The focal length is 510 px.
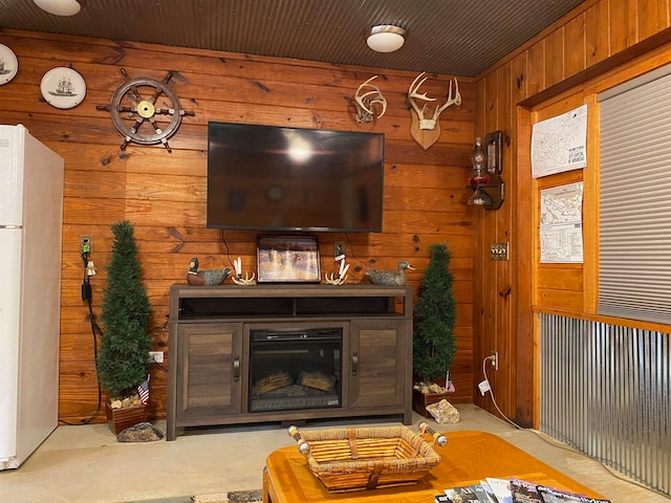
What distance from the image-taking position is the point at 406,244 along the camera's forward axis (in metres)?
3.76

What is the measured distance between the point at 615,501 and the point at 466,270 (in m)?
1.91

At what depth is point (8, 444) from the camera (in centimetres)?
249

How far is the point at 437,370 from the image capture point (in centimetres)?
346

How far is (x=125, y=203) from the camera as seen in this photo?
332 cm

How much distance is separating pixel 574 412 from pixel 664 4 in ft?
6.95

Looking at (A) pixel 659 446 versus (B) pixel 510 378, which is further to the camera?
(B) pixel 510 378

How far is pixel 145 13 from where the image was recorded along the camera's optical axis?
9.57 feet

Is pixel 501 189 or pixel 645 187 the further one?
pixel 501 189

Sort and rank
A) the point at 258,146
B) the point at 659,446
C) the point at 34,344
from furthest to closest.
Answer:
1. the point at 258,146
2. the point at 34,344
3. the point at 659,446

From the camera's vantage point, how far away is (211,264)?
345 cm

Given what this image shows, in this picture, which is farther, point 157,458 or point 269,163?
point 269,163

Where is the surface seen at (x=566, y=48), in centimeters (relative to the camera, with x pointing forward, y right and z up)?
(287, 131, 115)

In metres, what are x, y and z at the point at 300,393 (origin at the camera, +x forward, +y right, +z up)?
(3.17, -0.22, -0.89)

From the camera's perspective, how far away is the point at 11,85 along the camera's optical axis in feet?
10.4

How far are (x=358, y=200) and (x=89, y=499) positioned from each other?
2.26 meters

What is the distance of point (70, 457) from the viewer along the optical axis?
2.68 meters

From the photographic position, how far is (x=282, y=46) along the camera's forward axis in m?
3.37

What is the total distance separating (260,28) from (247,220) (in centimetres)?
118

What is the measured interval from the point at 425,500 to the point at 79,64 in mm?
3260

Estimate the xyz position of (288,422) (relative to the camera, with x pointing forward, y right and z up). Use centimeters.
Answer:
(320, -29, -108)

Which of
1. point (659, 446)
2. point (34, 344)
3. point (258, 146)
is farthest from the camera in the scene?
point (258, 146)

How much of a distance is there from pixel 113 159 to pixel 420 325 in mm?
2337
